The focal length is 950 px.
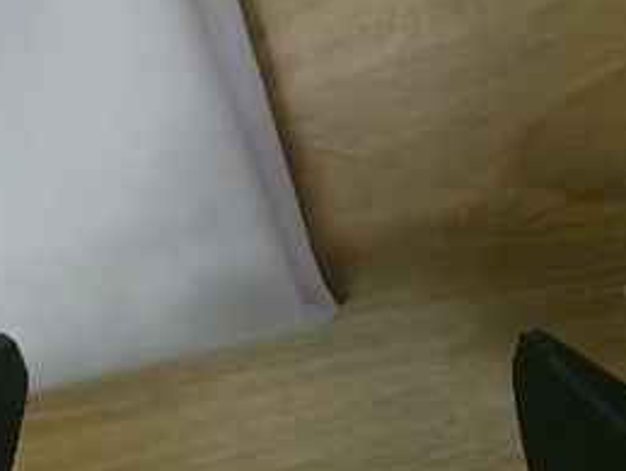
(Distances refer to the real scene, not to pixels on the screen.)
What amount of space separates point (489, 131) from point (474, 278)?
0.03 metres

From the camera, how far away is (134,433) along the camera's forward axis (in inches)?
8.58

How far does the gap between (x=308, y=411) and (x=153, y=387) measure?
0.04 m

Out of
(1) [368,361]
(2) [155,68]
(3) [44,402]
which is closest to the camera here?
(2) [155,68]

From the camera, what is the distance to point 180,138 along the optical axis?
17.4 centimetres

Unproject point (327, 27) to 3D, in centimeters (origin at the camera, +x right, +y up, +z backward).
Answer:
(0.3, 4.0, -18.1)

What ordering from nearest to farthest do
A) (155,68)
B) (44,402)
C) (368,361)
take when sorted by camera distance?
(155,68)
(368,361)
(44,402)

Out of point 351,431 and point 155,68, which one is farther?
point 351,431

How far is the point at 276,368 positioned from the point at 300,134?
50 mm

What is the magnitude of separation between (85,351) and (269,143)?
2.26 inches

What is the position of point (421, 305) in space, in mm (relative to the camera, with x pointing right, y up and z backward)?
(21, -14, -187)

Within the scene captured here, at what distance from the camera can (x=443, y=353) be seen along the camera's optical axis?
187 millimetres

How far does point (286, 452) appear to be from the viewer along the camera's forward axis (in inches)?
8.07

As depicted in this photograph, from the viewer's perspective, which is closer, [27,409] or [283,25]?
[283,25]

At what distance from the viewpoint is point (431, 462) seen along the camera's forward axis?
0.634ft

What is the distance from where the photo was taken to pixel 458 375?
0.19 m

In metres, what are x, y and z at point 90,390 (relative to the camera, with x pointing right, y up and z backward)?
(-0.052, -0.036, -0.220)

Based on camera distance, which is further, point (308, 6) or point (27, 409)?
point (27, 409)

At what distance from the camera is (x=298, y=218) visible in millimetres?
189

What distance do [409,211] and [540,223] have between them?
2.5cm

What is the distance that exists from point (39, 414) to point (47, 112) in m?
0.08

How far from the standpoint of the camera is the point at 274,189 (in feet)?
0.60

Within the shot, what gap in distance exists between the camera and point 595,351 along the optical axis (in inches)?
6.97
